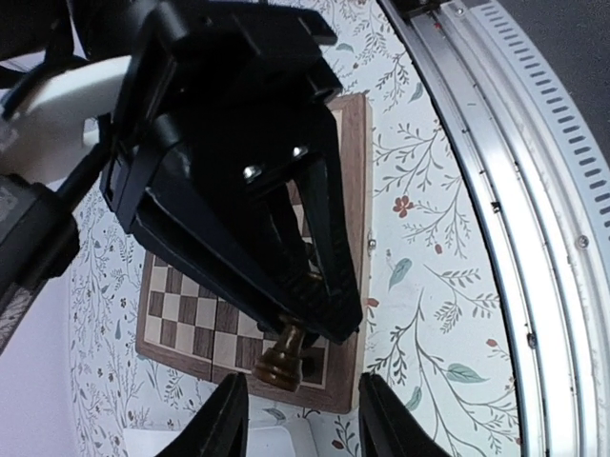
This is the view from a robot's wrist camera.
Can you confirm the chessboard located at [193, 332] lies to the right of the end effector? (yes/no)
No.
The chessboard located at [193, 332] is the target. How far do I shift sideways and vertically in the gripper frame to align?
Left: 114 mm, down: 150 mm.
